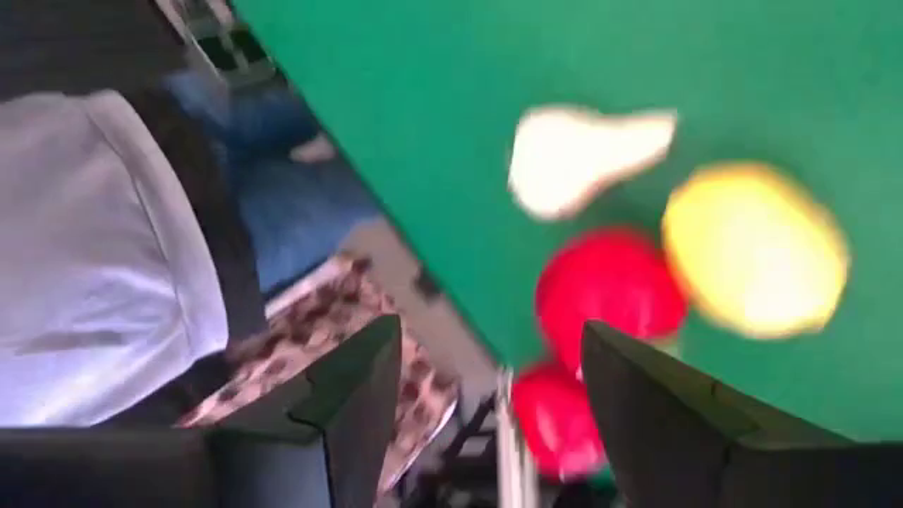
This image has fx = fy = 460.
Query: To bring the garlic bulb at pixel (586, 155) and the gripper together by moving only the gripper, which way should it go in the camera view: right or left?
Result: right
Query: Shifting my gaze from the yellow fruit at pixel (756, 253) to the garlic bulb at pixel (586, 155) in this shot, do my eyes move right or left?
Result: left
